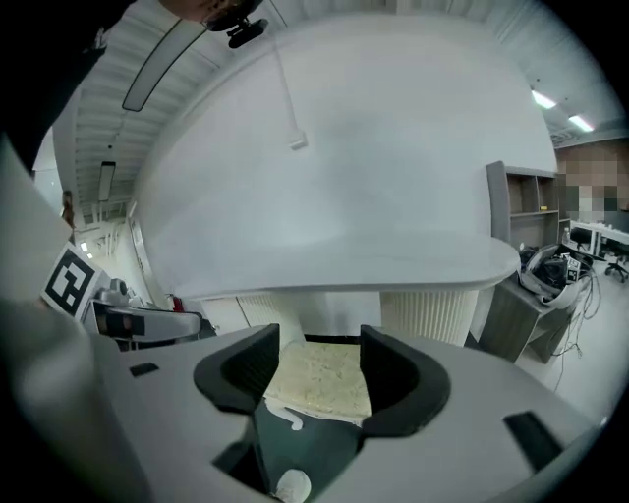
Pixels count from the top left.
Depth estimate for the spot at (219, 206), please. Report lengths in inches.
approximately 42.1 inches
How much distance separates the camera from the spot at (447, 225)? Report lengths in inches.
approximately 25.8 inches
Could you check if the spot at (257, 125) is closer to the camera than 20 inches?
no
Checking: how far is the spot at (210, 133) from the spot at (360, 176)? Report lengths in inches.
approximately 52.8 inches
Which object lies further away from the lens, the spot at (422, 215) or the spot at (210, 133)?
the spot at (210, 133)
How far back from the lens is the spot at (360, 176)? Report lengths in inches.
approximately 28.8 inches
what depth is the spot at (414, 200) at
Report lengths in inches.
approximately 26.9 inches
